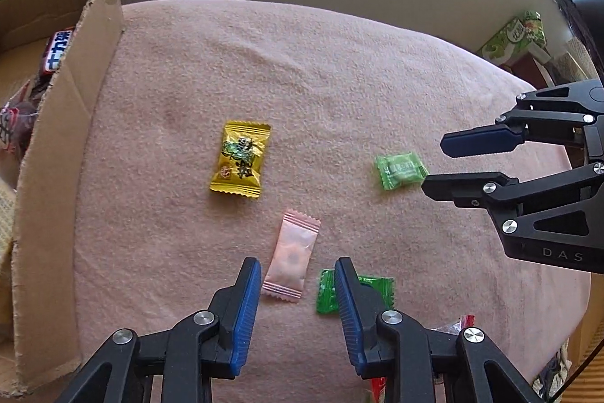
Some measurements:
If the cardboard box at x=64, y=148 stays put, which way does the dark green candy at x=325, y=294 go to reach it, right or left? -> left
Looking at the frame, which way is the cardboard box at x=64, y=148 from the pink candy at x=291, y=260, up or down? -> up
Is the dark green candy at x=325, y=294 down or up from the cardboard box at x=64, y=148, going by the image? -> down
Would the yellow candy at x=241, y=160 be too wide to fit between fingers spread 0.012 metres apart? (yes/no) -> yes
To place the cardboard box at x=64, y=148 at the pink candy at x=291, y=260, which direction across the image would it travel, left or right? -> right
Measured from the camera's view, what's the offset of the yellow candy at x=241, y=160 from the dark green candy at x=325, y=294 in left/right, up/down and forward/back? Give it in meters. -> left 0.047 metres, up 0.074 metres and forward 0.002 metres
